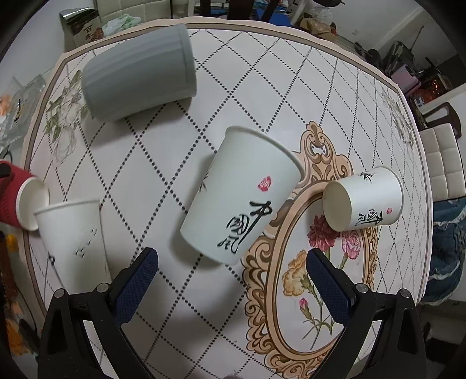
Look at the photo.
If the image were mistakenly rotated a full 360 degrees, which side of centre would the grey cup near (149,70) land on, right or left? left
From the camera's view, is the claim 'the grey cup near (149,70) is not right of the white paper cup near (253,174)' mistaken? no
If this photo were flipped upside down, would the grey cup near (149,70) appear below the white paper cup near (253,174)? yes
